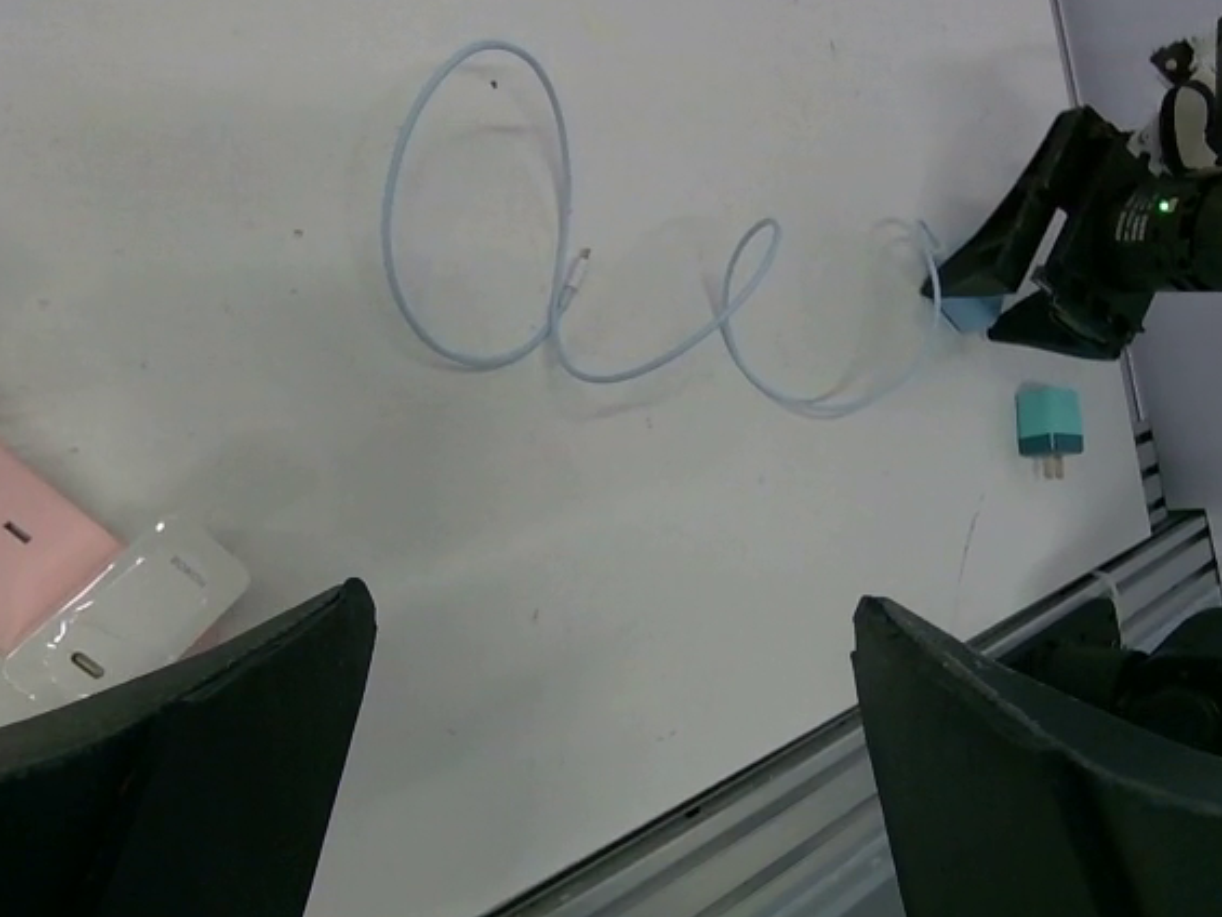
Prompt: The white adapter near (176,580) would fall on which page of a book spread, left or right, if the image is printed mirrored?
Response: right

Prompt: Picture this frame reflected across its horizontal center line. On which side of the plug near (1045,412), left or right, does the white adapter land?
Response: left

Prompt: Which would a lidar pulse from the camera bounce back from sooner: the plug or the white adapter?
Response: the white adapter

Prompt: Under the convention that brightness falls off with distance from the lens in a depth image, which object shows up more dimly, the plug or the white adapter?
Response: the plug

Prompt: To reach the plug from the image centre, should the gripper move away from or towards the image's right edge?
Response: towards

